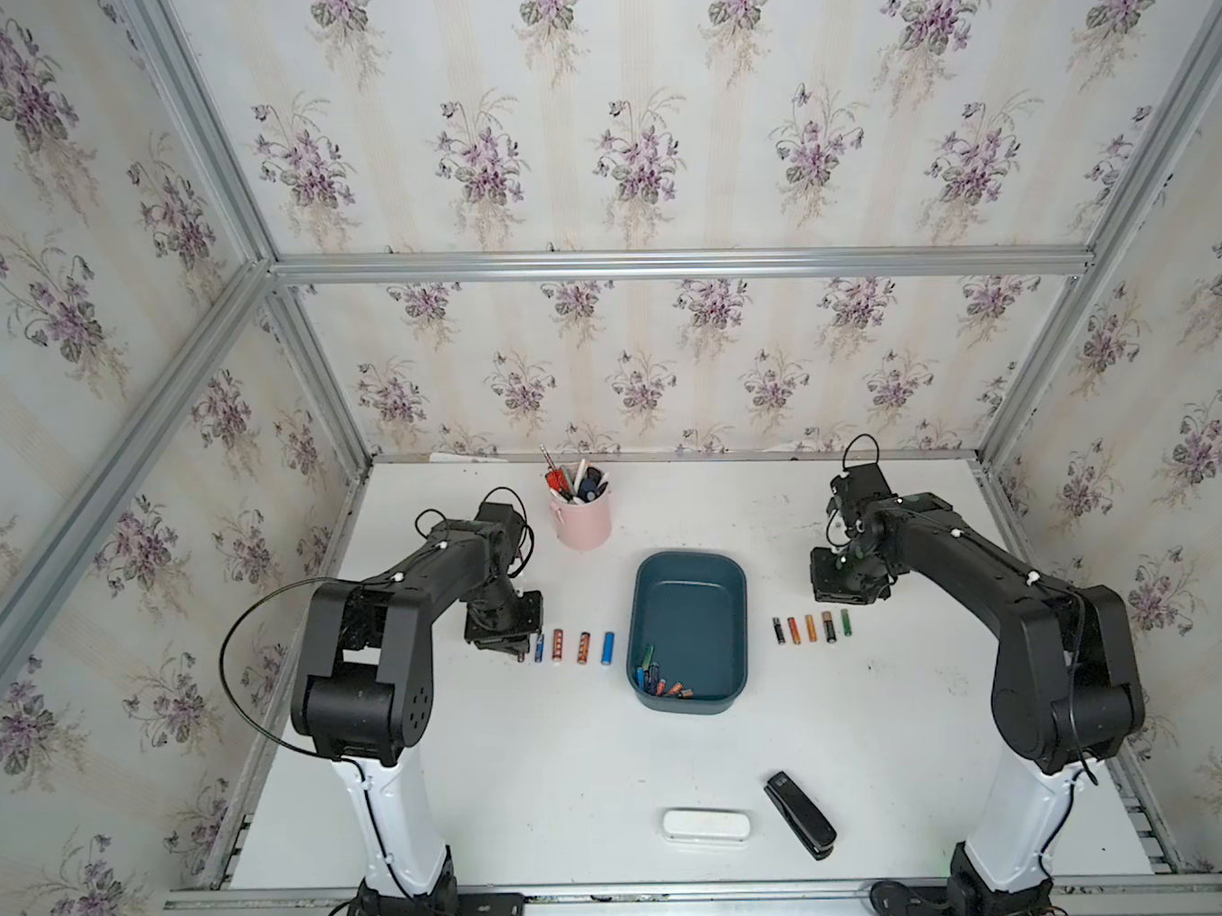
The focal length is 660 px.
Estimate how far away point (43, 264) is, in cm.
62.8
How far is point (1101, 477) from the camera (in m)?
1.009
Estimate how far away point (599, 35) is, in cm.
78.1
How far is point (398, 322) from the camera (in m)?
1.052
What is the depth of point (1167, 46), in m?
0.786
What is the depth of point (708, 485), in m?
1.248
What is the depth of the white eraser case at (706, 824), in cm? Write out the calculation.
Edge pixels: (662, 824), (751, 824)
Physical span ≈ 10.7 cm
Apparent span = 751 - 662 = 89 px
Depth = focal length × physical span / apparent span = 660 × 10.7 / 89 = 79.3 cm
